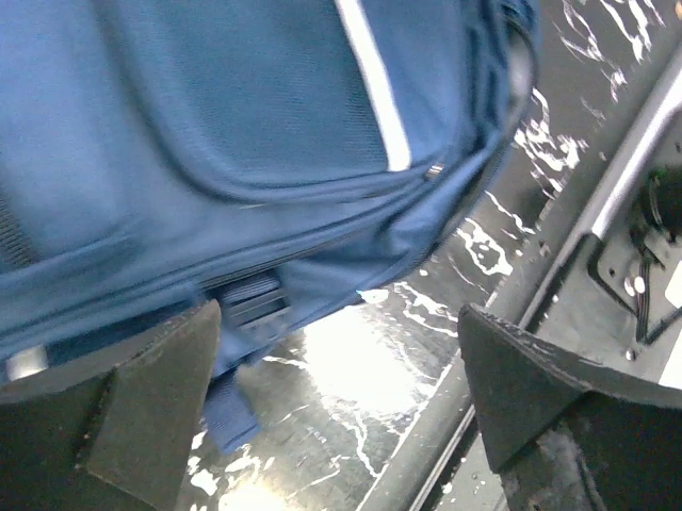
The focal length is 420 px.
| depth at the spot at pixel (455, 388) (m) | 0.28 |
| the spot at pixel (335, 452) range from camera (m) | 0.25 |
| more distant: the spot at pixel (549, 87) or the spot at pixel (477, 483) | spot at pixel (549, 87) |
